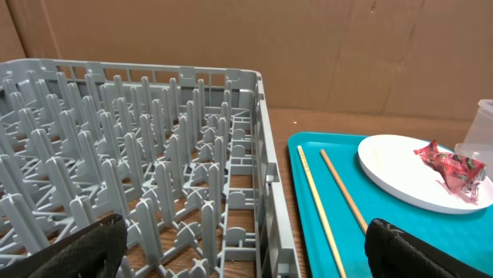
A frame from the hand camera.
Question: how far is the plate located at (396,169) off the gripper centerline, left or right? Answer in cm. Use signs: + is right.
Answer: 24.5

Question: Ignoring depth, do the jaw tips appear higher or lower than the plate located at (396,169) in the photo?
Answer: lower

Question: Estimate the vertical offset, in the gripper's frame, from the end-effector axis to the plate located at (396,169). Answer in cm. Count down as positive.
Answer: 15.3

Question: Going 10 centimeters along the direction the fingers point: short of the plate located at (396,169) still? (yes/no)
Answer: yes

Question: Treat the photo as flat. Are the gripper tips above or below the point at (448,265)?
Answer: above

